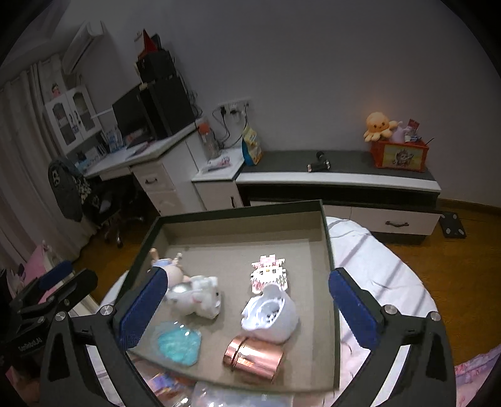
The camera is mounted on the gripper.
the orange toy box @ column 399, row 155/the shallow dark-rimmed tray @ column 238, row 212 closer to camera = shallow dark-rimmed tray
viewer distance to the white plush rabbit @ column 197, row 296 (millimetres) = 199
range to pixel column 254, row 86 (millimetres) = 989
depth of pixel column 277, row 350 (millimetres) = 142
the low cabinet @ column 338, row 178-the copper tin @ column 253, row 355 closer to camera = copper tin
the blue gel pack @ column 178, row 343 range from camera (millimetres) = 196
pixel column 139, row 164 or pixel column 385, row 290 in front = pixel column 385, row 290
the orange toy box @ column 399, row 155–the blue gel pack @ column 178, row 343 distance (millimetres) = 1153
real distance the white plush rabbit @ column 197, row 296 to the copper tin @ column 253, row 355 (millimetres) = 92
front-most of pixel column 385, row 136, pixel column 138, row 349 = pixel column 138, row 349
